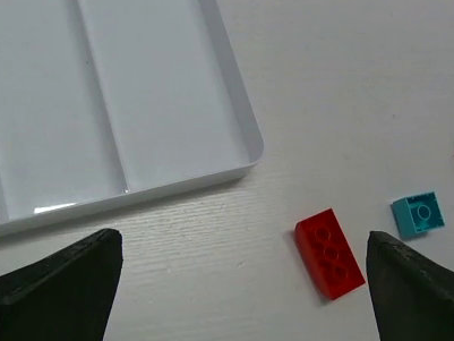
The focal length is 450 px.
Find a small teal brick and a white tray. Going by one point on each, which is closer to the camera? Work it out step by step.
Small teal brick: pixel (418, 214), depth ~ 37.2 cm
White tray: pixel (74, 85), depth ~ 33.3 cm
Comparison: 33.3 < 37.2
Answer: white tray
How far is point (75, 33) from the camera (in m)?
0.343
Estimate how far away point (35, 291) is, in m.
0.094
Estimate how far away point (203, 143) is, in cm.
35.2
